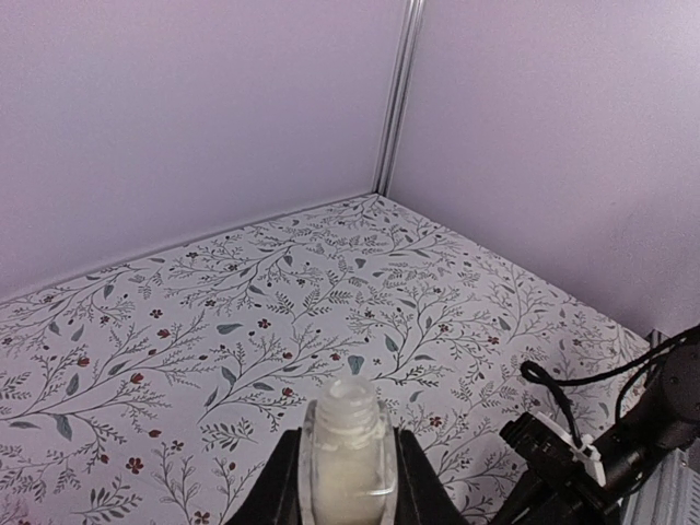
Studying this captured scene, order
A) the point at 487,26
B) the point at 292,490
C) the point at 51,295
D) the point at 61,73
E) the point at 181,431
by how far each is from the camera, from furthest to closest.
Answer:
the point at 487,26 → the point at 51,295 → the point at 61,73 → the point at 181,431 → the point at 292,490

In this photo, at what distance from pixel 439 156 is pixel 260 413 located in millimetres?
689

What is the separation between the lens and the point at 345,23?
24.85 inches

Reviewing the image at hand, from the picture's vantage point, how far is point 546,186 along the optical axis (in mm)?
668

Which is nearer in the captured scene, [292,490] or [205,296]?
[292,490]

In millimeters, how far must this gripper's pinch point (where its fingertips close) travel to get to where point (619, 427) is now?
272

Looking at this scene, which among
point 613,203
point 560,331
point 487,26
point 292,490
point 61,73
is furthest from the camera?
point 487,26

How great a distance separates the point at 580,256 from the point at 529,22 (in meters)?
0.483

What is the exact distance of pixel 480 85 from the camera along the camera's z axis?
0.698 m

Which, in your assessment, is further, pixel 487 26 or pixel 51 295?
pixel 487 26

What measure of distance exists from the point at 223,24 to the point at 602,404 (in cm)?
77.5

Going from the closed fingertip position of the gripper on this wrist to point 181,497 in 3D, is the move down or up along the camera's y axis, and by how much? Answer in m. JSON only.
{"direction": "down", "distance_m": 0.150}

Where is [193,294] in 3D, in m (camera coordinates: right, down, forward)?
(-0.210, 0.051, 0.478)

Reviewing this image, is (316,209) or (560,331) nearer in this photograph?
(560,331)

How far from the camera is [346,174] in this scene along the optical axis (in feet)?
2.762

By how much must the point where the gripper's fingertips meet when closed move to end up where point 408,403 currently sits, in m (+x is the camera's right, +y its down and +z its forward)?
(0.067, 0.107, 0.288)

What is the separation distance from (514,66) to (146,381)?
2.658 ft

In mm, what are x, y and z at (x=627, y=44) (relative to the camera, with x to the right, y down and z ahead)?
(505, -384, 462)

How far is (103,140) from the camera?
0.427 metres

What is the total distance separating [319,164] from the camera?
0.768 metres

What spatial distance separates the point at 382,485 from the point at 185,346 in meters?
0.386

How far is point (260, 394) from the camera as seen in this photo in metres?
0.363

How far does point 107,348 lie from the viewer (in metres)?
0.365

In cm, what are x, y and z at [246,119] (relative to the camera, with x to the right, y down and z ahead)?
(-17.0, -23.4, 59.0)

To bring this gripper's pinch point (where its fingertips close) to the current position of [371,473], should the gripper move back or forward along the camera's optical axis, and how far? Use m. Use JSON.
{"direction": "back", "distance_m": 0.020}

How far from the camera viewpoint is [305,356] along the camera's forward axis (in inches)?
16.59

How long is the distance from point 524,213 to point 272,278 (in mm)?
529
